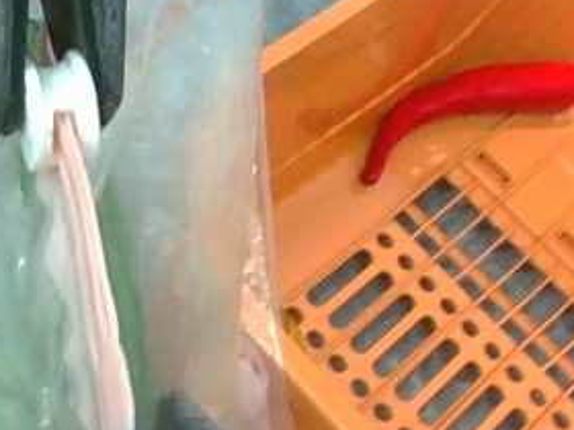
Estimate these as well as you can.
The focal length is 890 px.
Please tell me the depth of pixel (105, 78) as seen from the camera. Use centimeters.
Roughly 12.2 cm.

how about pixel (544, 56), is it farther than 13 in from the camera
yes

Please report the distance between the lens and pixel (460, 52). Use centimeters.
54.4 cm, roughly.

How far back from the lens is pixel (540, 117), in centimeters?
I'd say 58.8 cm.

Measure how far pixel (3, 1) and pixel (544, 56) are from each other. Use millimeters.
They're about 503 mm apart.

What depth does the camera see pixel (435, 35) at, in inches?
Maybe 19.4 in.

